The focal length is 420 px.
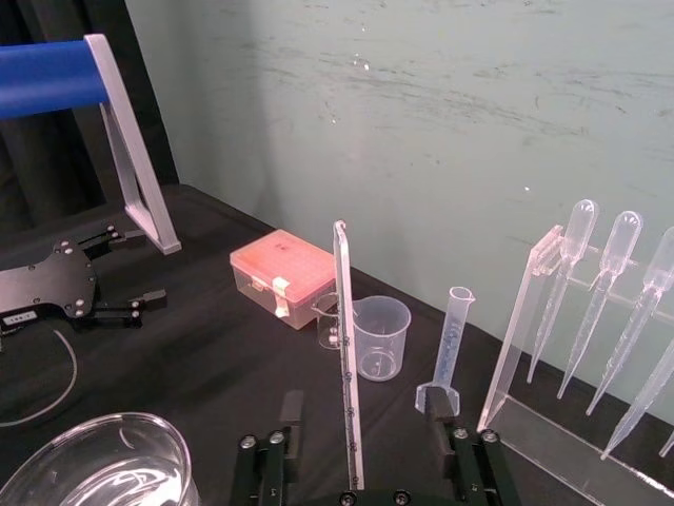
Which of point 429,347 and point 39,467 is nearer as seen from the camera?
point 39,467

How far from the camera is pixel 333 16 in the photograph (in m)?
0.73

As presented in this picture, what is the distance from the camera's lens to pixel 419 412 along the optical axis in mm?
382

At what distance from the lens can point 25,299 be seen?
1.078 feet

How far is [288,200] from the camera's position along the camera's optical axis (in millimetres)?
1075

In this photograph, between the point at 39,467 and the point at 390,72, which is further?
the point at 390,72

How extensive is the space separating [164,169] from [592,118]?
2.738 ft

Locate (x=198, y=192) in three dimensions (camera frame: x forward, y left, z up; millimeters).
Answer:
(768, 265, 125)

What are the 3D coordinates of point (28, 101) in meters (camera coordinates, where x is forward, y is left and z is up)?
(0.461, 0.350, 0.177)

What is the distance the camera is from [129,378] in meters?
0.42

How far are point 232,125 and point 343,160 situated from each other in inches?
15.56

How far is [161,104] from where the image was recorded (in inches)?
51.41

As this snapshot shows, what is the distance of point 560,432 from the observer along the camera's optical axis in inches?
13.90

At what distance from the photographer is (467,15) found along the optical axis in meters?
0.58

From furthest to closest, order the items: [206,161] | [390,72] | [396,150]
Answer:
[206,161] > [396,150] > [390,72]

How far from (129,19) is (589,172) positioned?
84.1 centimetres

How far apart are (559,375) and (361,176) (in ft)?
1.84
